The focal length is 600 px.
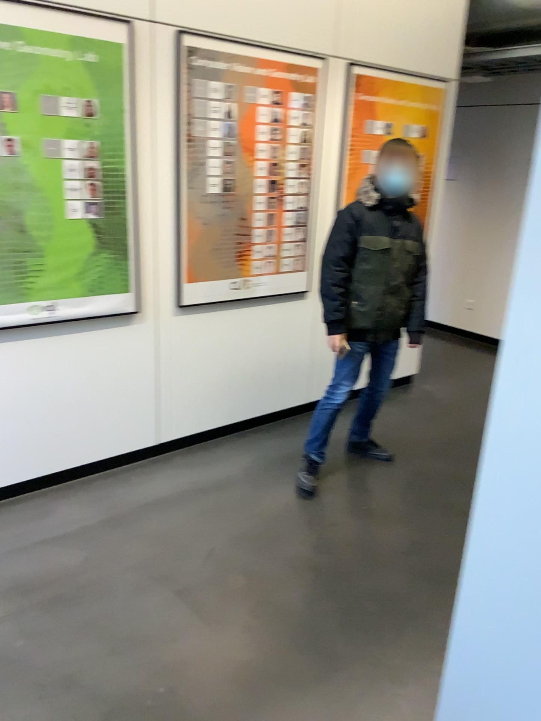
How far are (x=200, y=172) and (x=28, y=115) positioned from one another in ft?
2.85

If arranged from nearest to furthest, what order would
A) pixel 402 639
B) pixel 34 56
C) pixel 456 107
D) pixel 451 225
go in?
pixel 402 639 < pixel 34 56 < pixel 456 107 < pixel 451 225

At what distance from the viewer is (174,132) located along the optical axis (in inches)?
113

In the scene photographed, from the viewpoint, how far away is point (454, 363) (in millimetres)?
4996

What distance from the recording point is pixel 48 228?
2604 millimetres

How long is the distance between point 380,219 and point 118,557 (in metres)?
1.93

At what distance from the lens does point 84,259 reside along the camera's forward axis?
2.76 metres

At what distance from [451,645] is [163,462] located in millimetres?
2093

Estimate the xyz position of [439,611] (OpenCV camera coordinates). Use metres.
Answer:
(0.66, 1.00, 2.31)

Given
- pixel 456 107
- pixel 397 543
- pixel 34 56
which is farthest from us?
pixel 456 107

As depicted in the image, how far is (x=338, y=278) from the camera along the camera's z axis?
2939 mm

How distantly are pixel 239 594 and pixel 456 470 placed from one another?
1589mm

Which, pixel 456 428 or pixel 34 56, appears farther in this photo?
pixel 456 428

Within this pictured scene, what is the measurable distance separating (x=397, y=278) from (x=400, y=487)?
109 centimetres

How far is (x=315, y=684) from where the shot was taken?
1.93 metres

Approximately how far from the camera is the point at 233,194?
318 centimetres

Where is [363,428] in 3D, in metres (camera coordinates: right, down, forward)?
(0.53, 0.42, 3.35)

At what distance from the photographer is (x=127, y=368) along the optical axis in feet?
10.1

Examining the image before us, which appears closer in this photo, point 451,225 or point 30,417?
point 30,417

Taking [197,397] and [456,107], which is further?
[456,107]

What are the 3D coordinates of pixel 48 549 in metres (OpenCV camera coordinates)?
(-0.93, 0.82, 2.51)

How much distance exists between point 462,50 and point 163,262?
8.33 feet

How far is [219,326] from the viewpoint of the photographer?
340 cm
